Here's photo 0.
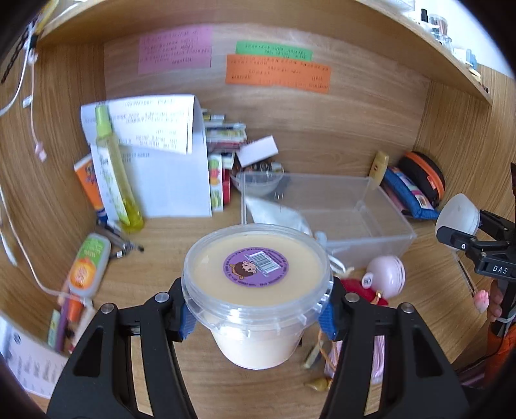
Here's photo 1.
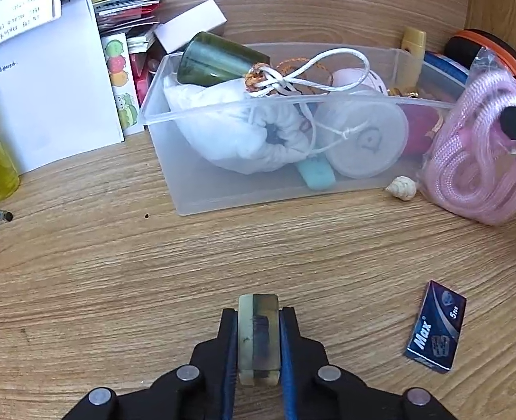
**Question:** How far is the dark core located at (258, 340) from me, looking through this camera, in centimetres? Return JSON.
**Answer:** {"answer_cm": 9.6}

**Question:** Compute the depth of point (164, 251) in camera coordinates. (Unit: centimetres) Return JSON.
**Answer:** {"answer_cm": 16.5}

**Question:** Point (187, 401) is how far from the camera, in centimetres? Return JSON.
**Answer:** {"answer_cm": 6.5}

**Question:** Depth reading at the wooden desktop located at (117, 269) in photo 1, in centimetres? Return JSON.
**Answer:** {"answer_cm": 15.5}

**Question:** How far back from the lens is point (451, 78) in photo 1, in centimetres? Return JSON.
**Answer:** {"answer_cm": 20.5}

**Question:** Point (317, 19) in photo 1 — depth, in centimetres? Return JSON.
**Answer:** {"answer_cm": 33.9}

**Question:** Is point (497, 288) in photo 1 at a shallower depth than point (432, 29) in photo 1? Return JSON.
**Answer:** {"answer": true}

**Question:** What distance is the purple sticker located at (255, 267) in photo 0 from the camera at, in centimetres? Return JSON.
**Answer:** {"answer_cm": 8.3}

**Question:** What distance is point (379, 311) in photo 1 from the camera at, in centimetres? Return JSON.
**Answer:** {"answer_cm": 13.3}

